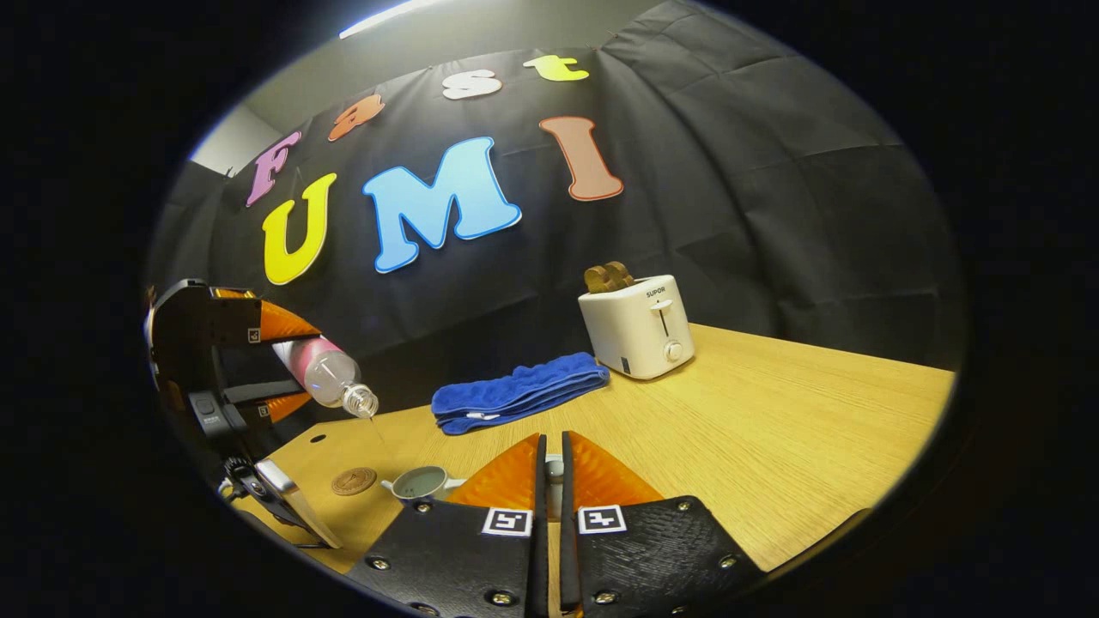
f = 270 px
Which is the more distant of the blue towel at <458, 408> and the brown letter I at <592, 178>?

The brown letter I

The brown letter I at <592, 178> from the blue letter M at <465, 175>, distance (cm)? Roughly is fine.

34 cm

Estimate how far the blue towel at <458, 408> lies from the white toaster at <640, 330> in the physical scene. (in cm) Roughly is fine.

34 cm

